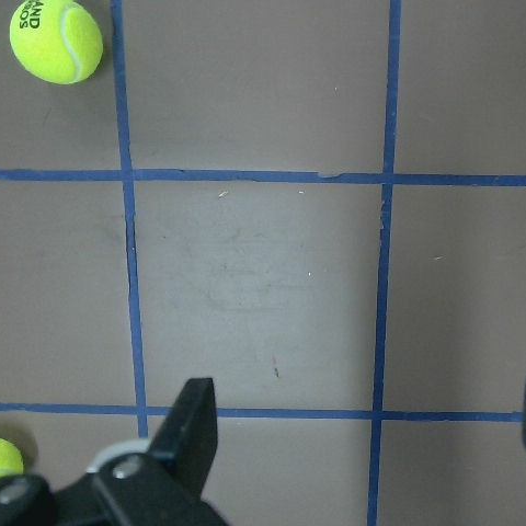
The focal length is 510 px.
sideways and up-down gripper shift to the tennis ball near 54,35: 0.229 metres to the left, 0.159 metres up
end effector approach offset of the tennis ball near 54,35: 0.263 metres
